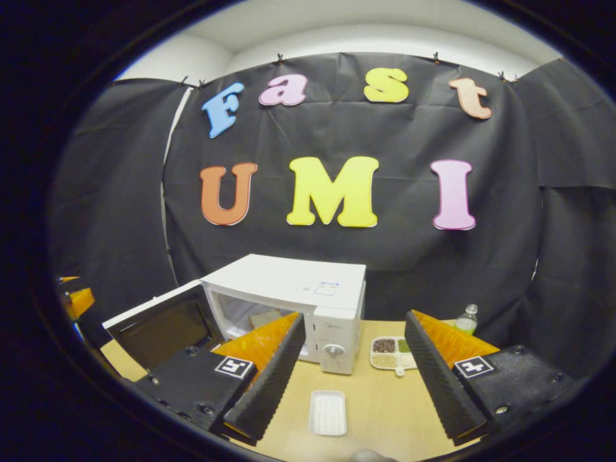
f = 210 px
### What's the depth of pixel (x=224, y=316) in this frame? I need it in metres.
0.529 metres

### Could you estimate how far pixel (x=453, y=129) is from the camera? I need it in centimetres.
56.0 centimetres

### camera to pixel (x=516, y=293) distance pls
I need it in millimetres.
488 millimetres

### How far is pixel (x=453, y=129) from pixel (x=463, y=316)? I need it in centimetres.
76.3 centimetres

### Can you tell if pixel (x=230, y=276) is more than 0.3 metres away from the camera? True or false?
True

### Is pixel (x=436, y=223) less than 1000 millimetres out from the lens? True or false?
True

